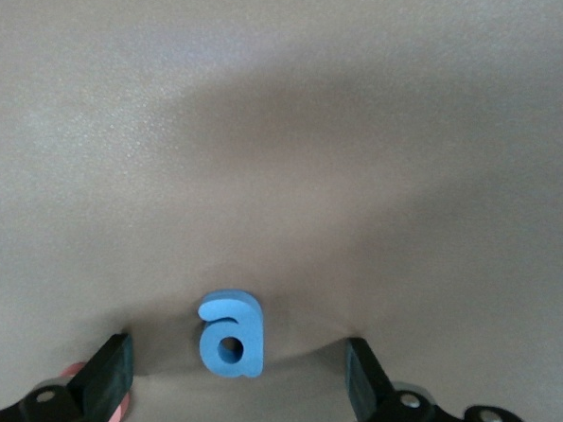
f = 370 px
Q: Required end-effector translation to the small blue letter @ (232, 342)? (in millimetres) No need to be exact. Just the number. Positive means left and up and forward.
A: (+2, +14, -19)
